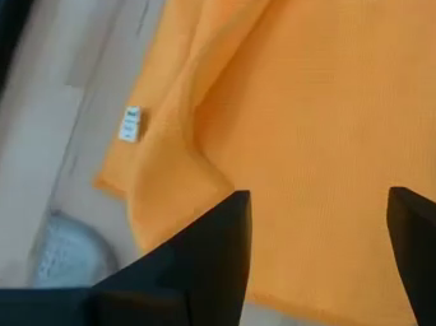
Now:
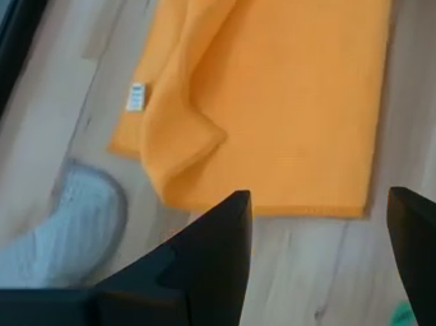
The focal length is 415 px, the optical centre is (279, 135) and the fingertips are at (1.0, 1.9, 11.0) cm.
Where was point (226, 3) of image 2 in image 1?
[247, 18]
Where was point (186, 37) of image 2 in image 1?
[193, 61]
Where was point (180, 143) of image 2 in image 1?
[178, 194]
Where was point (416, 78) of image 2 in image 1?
out of view
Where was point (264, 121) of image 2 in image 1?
[286, 175]
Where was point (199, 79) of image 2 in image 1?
[207, 115]
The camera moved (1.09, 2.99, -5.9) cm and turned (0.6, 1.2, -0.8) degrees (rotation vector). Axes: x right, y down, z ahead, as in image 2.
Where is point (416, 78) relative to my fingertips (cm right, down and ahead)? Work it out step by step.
Same point in image 1: out of view, so can't triangulate
Depth ~ 22.7 cm
Right of the camera = (x - centre x) * depth / focal length = (416 - 279) * 22.7 / 415 = 7.5 cm
Down from the camera = (y - centre y) * depth / focal length = (78 - 135) * 22.7 / 415 = -3.1 cm
Offset = (right, down, depth) - fingertips = (7.5, -3.1, 22.7) - (1.0, 1.9, 11.0) = (6.5, -5.0, 11.7) cm
Is that point where the fingertips would close? no
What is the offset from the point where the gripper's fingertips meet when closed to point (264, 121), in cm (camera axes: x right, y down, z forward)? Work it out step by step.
Same point in image 1: (286, 175)
Lens distortion: small
Corrected for the turn = (286, 175) rotated by (-0.6, -1.2, 0.8) degrees = (277, 179)
Shift in y = 179 - 121 = 58 px
Pixels from centre = 179 - 135 = 44 px
Depth = (focal length * move down - pixels from centre * move ahead) / shift = (415 * 2.99 - 44 * (-5.9)) / 58 = (1240.85 - (-259.6)) / 58 = 1500.45 / 58 = 25.9 cm
Right of the camera = (x - centre x) * depth / focal length = (264 - 279) * 25.9 / 415 = -0.9 cm
Down from the camera = (y - centre y) * depth / focal length = (121 - 135) * 25.9 / 415 = -0.9 cm
Offset = (right, down, depth) - fingertips = (-0.9, -0.9, 25.9) - (1.0, 1.9, 11.0) = (-1.9, -2.8, 14.9) cm
Is that point where the fingertips would close? no
